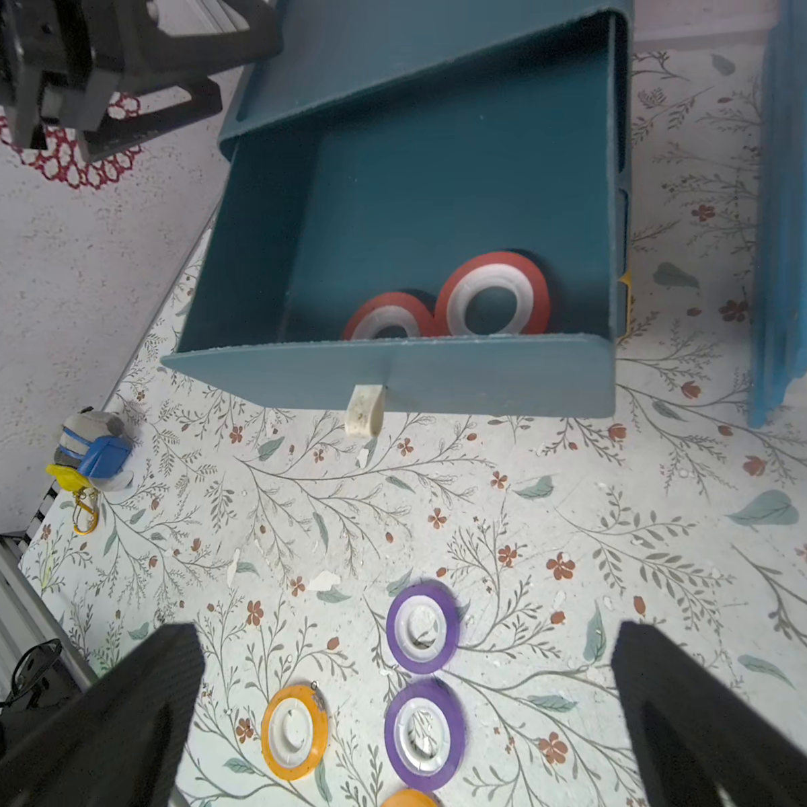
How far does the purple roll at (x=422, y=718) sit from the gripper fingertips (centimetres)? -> Approximately 26.2 cm.
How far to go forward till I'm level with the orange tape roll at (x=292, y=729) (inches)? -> Approximately 5.4 in.
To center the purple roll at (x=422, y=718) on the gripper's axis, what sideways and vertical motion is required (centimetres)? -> 1.0 cm to the right; 23.2 cm down.
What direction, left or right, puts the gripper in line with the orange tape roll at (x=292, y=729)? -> Left.
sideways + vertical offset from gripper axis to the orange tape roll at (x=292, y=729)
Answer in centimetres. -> 8.7 cm to the left; 27.5 cm down.
